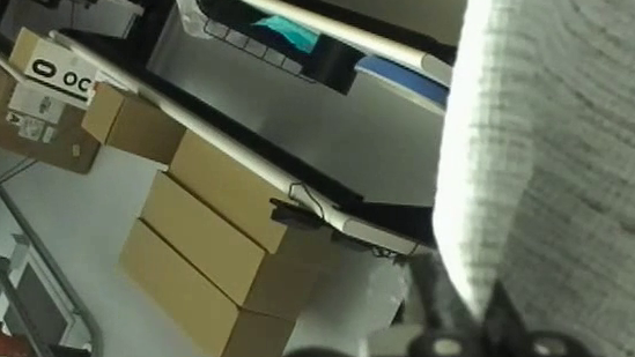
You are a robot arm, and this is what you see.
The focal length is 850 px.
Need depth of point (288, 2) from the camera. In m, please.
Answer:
1.83
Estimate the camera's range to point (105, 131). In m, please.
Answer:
2.09
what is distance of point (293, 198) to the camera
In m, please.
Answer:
1.61
